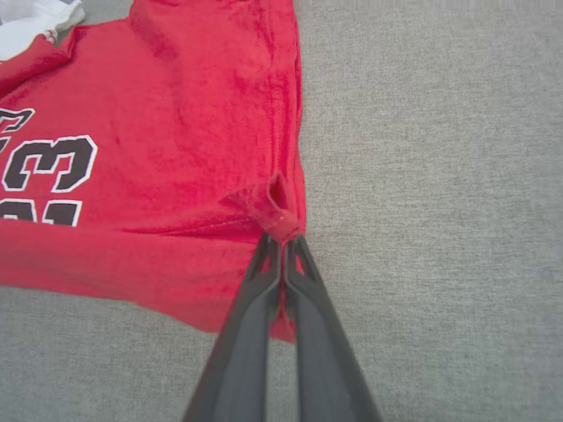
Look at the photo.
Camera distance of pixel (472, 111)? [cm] The camera is 16.4 cm from pixel (472, 111).
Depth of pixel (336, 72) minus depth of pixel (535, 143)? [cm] 3.6 cm farther.
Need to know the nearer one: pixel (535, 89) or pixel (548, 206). Pixel (548, 206) is the nearer one.
